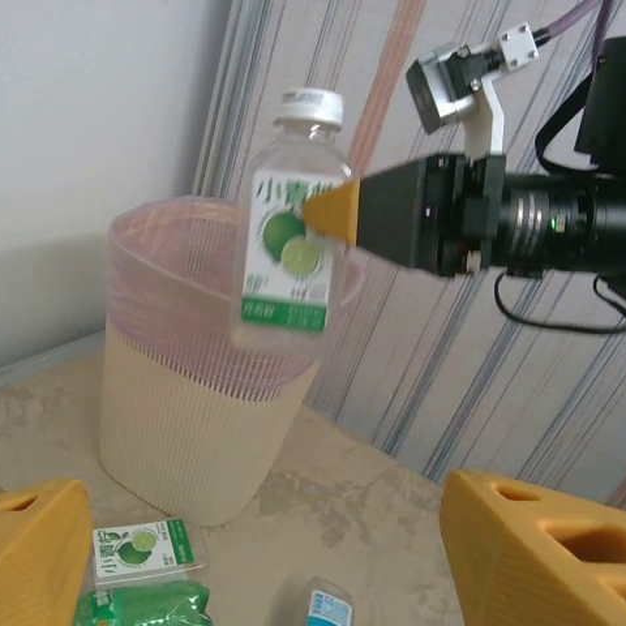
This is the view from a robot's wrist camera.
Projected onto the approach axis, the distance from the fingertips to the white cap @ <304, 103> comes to 24.7 centimetres.
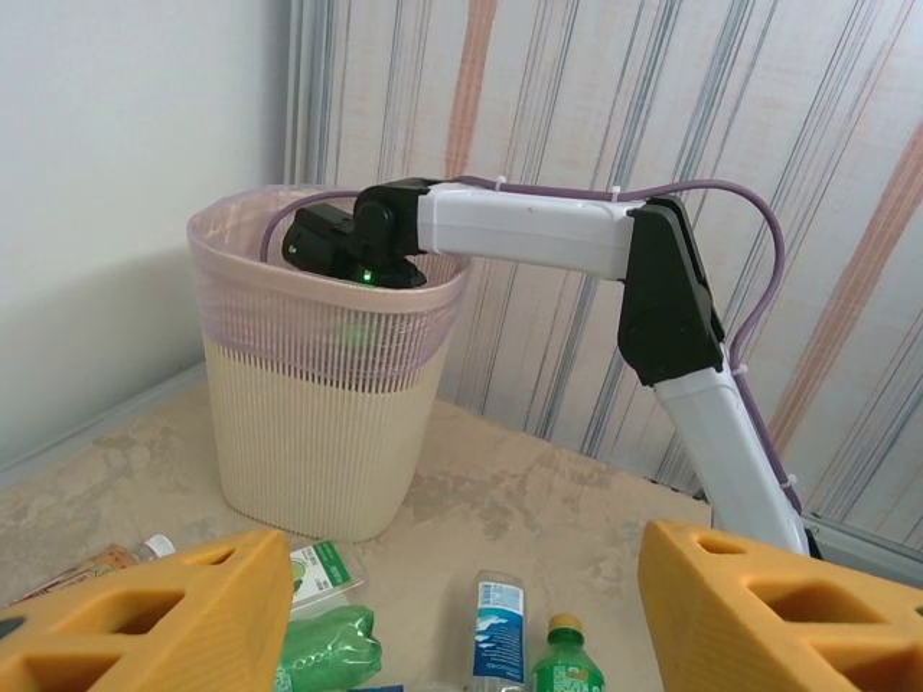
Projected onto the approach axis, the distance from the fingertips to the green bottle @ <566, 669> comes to 21.4 centimetres.
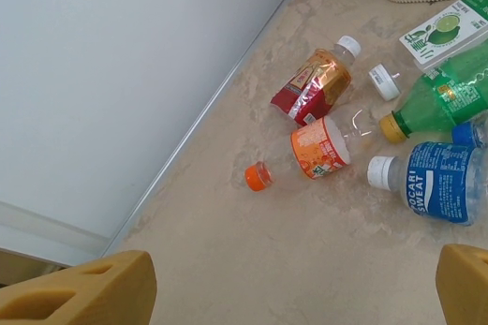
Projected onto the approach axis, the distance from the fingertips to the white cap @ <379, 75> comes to 31.0 centimetres.
